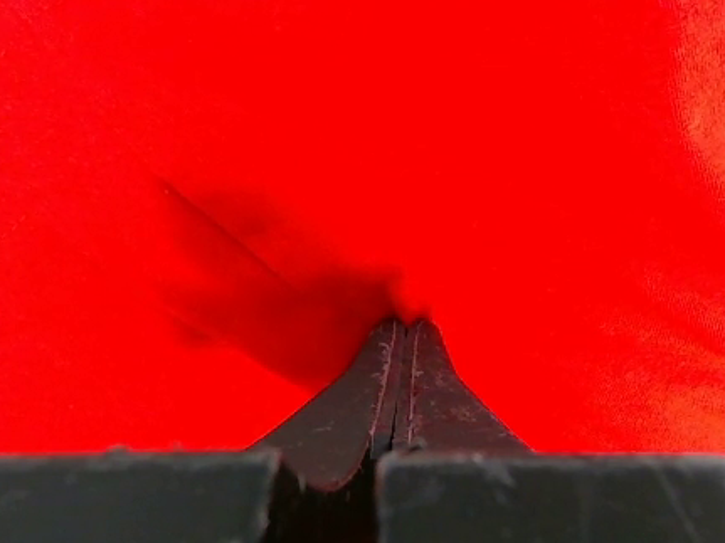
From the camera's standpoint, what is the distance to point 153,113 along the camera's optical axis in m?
0.128

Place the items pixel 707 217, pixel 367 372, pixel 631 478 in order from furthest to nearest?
pixel 707 217 → pixel 367 372 → pixel 631 478

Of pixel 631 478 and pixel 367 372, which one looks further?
pixel 367 372

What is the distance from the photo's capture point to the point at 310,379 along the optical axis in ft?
0.499

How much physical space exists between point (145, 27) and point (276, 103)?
0.026m

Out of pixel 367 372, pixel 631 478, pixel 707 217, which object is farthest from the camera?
pixel 707 217

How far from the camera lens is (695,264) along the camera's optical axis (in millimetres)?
136

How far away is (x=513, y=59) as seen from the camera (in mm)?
124

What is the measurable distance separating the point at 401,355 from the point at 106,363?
0.068 m

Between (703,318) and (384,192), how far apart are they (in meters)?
0.078

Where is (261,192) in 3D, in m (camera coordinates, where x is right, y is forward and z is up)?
(-0.020, 0.133, 0.016)

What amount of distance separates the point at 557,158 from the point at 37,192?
102mm

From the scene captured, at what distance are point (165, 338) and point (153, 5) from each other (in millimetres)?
67

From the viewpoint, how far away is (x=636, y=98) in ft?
0.408

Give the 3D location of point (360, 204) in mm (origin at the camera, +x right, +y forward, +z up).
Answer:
(0, 134, 14)

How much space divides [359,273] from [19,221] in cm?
6.6

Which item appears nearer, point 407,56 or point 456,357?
point 407,56

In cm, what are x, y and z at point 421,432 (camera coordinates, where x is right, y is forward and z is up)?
(0.8, 8.3, -2.0)

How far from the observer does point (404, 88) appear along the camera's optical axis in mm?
126

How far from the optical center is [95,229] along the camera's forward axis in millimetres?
135

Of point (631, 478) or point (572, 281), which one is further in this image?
point (572, 281)

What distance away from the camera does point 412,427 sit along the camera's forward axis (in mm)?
85

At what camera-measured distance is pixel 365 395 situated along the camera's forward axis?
0.098m
